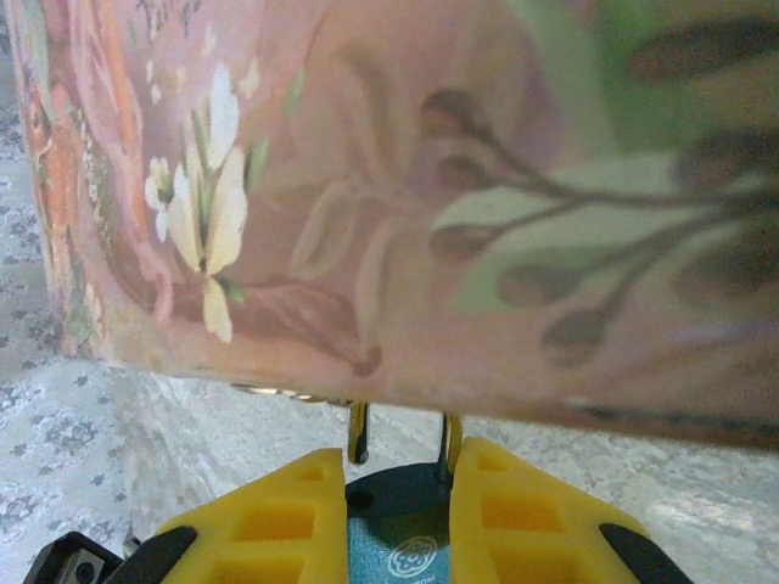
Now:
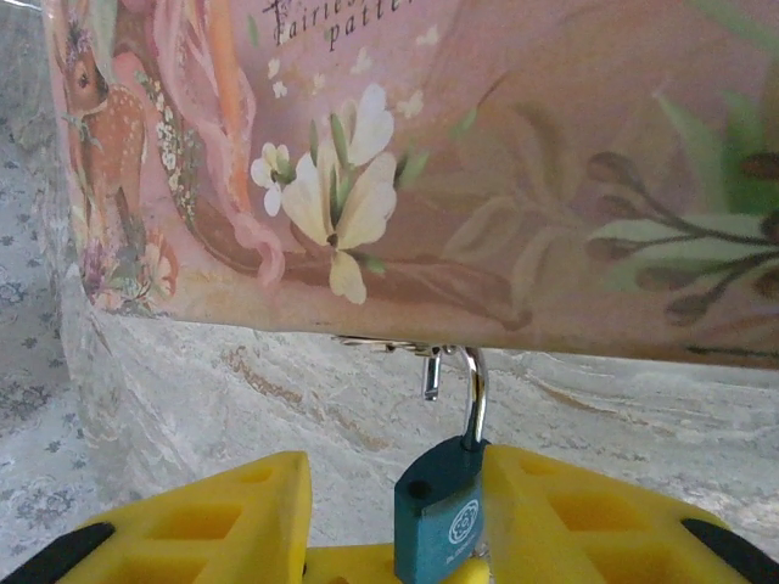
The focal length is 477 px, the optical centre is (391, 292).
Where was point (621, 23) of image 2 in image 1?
out of view
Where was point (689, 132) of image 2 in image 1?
moved
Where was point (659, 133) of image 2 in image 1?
moved
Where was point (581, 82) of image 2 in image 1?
out of view
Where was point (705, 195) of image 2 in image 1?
moved
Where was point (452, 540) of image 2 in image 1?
moved
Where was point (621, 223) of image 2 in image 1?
moved
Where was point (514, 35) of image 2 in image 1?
out of view
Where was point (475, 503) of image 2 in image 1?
moved
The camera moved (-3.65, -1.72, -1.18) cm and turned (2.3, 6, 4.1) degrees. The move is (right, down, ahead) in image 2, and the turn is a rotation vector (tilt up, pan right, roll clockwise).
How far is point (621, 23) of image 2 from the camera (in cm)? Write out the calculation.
In image 1: out of view, so can't triangulate
Depth ≈ 4.7 cm
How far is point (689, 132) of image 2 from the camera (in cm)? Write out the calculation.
In image 1: it moved, so can't triangulate
Depth ≈ 4.5 cm
